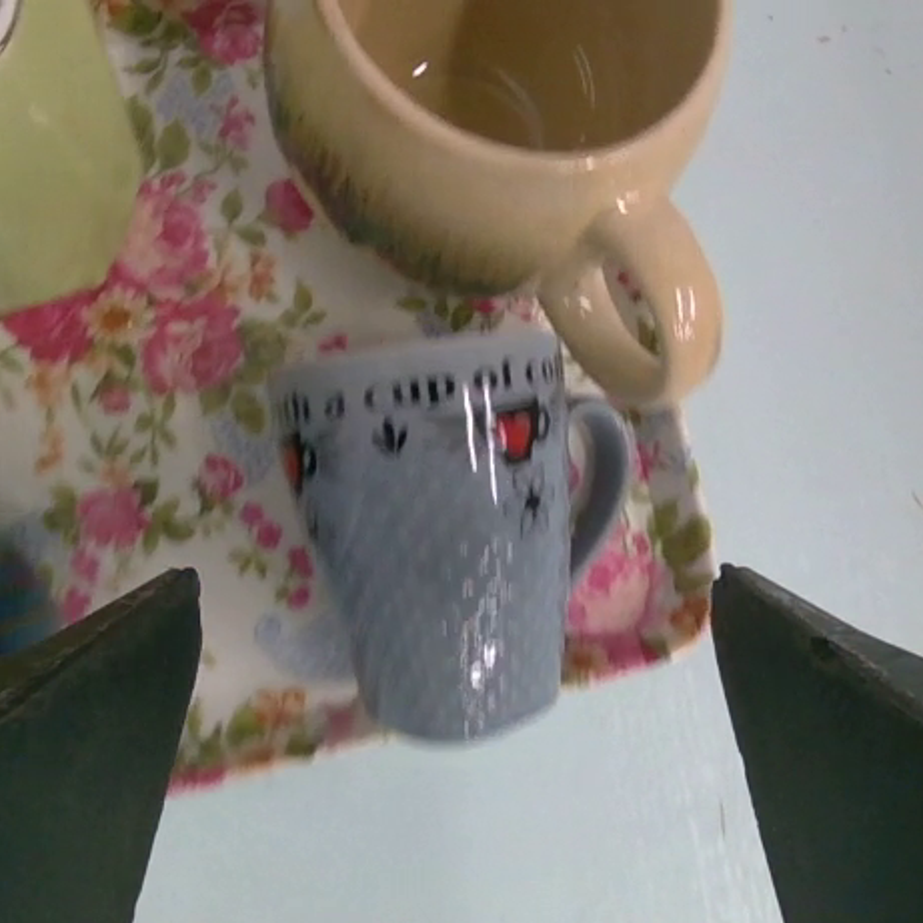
Prompt: If you slide a sheet of paper up over the printed photo from its bottom edge, which of the grey-blue handle or the tan cup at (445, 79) gets hidden first?
Response: The grey-blue handle.

Prompt: Which word, left or right, makes 'the grey-blue handle is not to the ___ of the gripper' true from the camera's view?
Response: Left.

Prompt: Placing a thin print of this photo face up on a lightbox and looking down, which side would the grey-blue handle appear on: left or right?
Response: Right.

Prompt: Looking from the bottom of the picture upward, is the grey-blue handle seen earlier than the tan cup?
Response: Yes.

